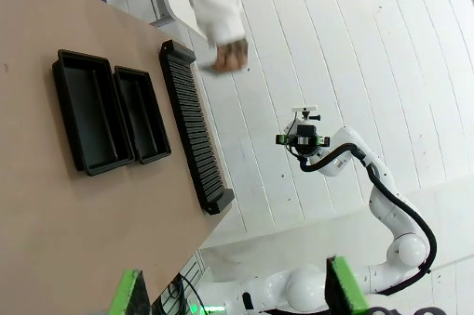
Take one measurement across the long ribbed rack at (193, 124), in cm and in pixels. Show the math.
Real size ≈ 47.9 cm
Edge pixels: (171, 40), (219, 212)
Size in the image = √((219 − 171)² + (212 − 40)²) = 179 px
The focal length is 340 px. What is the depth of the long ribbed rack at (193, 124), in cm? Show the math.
Distance = focal length × real size ÷ size in the image = 340 × 47.9 ÷ 179 = 91.0 cm
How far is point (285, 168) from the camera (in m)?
2.051
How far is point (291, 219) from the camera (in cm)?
207.6
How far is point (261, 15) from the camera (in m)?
1.977
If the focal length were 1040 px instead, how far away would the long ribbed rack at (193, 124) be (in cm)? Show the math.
Distance = focal length × real size ÷ size in the image = 1040 × 47.9 ÷ 179 = 278.3 cm
